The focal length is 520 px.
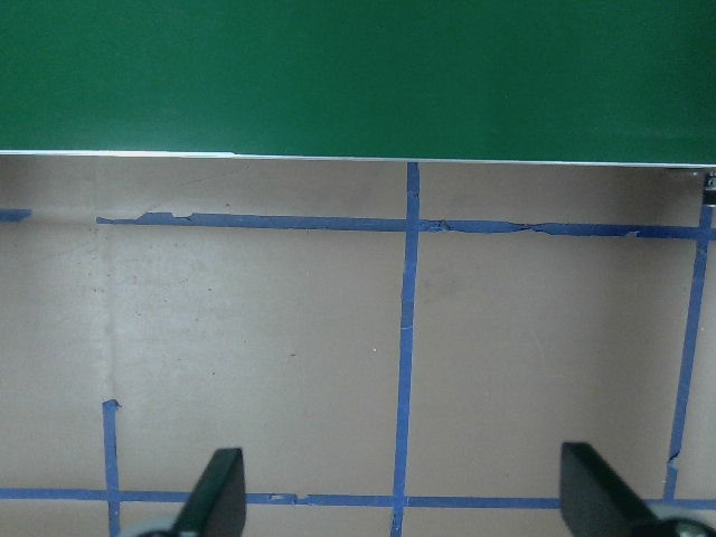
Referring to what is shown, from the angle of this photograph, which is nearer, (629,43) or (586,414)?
(629,43)

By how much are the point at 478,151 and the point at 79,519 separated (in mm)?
449

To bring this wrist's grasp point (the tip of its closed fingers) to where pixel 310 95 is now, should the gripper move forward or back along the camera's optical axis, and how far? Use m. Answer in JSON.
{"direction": "forward", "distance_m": 0.174}

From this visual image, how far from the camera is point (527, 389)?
439mm

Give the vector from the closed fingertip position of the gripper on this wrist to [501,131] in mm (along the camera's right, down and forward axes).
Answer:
(80, -147, 177)

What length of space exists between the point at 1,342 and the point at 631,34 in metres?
0.523

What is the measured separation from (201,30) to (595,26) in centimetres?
25.1

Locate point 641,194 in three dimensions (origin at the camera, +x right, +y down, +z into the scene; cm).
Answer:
(22.5, -6.0, 41.6)

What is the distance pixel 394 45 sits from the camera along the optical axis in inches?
13.08

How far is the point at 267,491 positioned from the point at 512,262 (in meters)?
0.285

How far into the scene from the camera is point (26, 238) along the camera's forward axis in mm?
412

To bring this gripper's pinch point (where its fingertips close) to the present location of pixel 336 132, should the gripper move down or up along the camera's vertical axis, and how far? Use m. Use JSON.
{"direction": "up", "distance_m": 0.145}

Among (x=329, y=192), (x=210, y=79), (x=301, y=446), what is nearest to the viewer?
(x=210, y=79)

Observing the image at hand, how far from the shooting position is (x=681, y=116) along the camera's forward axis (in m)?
0.339

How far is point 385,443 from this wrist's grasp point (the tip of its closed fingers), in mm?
299

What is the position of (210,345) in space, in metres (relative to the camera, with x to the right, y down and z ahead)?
(-0.123, 0.063, 0.428)

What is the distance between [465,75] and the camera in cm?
33.5

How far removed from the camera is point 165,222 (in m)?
0.412

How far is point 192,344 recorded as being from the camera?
0.428 meters

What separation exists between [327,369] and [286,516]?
0.452ft

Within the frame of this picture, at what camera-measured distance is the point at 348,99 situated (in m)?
0.335

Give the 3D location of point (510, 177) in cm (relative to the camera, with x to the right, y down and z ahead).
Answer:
(11.9, -7.2, 41.2)

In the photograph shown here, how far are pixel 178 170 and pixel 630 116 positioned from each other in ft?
1.070

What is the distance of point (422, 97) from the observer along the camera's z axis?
335 mm

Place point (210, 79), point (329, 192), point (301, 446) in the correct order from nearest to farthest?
point (210, 79)
point (329, 192)
point (301, 446)

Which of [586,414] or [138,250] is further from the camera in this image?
[586,414]

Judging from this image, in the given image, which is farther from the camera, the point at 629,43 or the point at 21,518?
the point at 21,518
